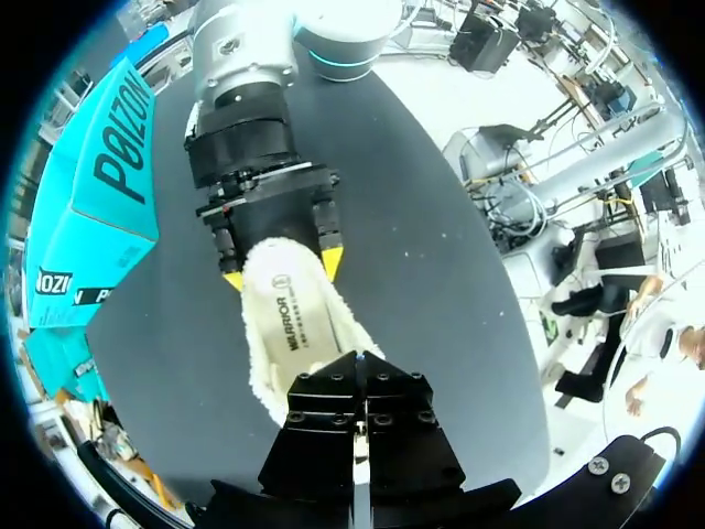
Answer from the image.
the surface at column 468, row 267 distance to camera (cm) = 25.2
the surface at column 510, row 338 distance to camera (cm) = 24.9
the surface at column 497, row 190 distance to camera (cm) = 82.7
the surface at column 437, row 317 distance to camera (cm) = 24.2
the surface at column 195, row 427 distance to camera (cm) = 19.8
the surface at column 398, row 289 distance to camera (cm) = 24.1
